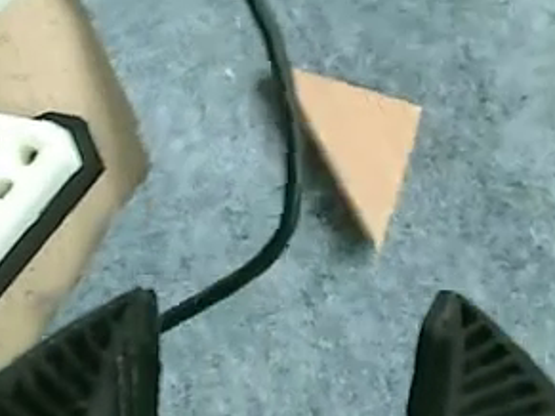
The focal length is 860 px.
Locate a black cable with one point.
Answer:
(292,176)

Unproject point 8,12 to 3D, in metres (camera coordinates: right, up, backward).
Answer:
(-0.064, 0.047, -0.200)

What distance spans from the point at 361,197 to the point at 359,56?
0.111ft

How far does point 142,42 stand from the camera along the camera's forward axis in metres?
0.196

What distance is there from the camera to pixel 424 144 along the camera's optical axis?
198mm

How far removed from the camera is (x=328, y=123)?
19.1 cm

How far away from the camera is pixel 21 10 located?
0.200 metres

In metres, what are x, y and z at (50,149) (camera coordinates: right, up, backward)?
(-0.049, 0.013, -0.183)

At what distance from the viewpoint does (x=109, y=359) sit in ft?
0.357

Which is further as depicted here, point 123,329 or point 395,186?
point 395,186

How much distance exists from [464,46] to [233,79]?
0.053 m

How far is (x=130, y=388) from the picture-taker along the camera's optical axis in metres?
0.115

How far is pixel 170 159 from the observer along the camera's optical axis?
0.640 feet

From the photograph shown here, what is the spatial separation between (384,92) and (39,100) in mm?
81

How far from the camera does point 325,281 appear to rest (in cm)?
19.6

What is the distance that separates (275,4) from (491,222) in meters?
0.070

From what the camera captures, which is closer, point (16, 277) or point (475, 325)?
point (475, 325)
